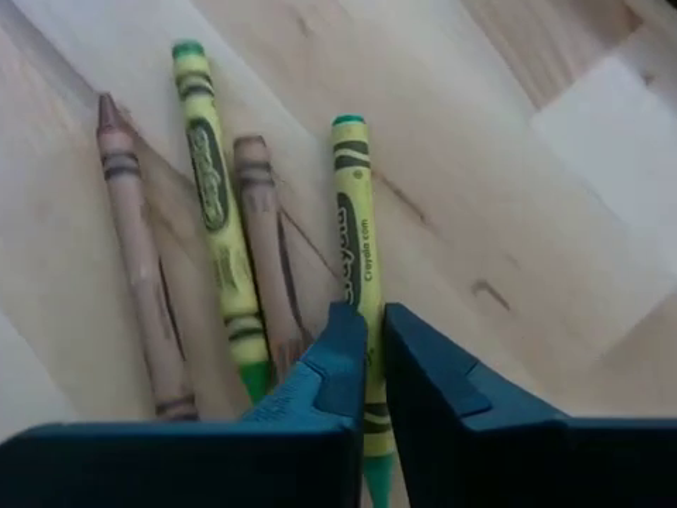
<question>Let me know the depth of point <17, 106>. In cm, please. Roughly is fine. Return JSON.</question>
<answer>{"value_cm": 11}</answer>
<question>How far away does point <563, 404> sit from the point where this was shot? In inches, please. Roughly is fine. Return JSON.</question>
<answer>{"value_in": 4}</answer>
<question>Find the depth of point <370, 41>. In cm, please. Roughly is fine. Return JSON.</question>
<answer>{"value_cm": 11}</answer>
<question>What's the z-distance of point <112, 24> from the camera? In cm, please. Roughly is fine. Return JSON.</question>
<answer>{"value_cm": 11}</answer>
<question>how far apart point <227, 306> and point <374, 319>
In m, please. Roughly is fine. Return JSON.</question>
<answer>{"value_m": 0.03}</answer>
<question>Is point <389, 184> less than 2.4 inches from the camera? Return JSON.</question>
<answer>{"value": false}</answer>
